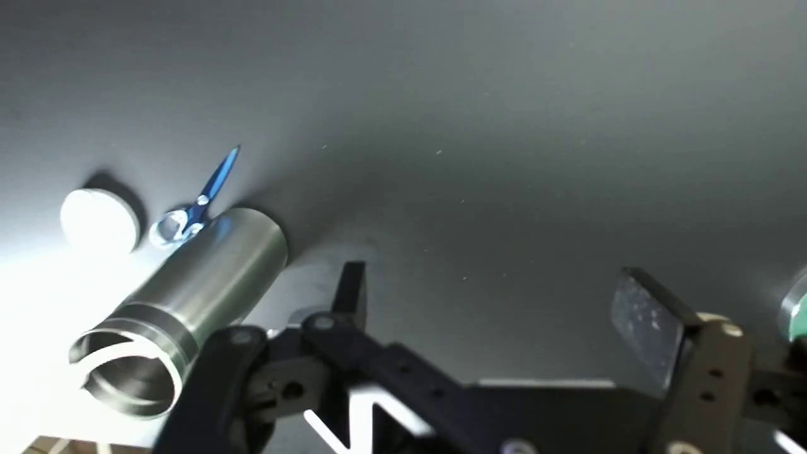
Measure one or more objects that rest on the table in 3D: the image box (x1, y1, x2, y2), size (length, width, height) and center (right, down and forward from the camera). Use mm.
1. white round lid: [60, 189, 140, 255], [87, 77, 16], [-354, -7, 545] mm

